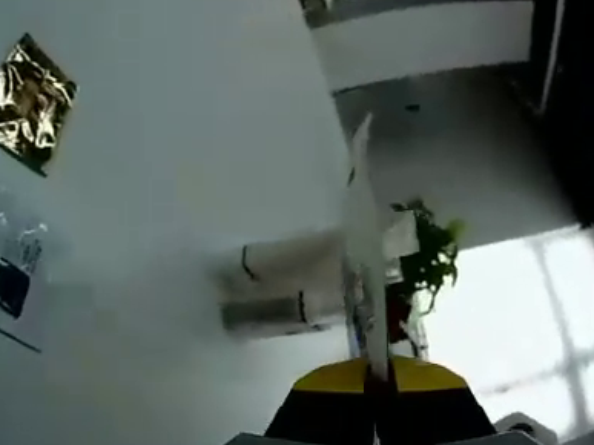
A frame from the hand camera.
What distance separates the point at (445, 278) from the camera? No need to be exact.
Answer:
89 inches
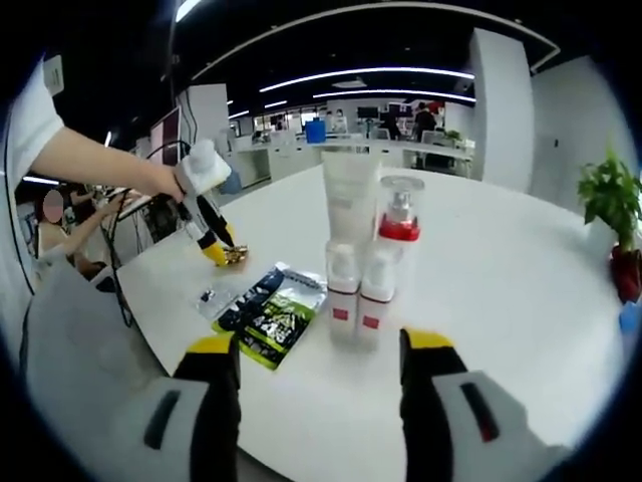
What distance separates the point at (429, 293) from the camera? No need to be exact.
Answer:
10 inches
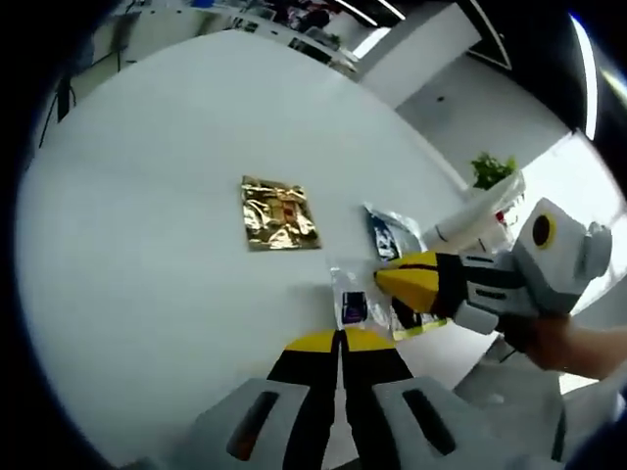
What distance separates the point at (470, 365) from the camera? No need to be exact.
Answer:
9 inches
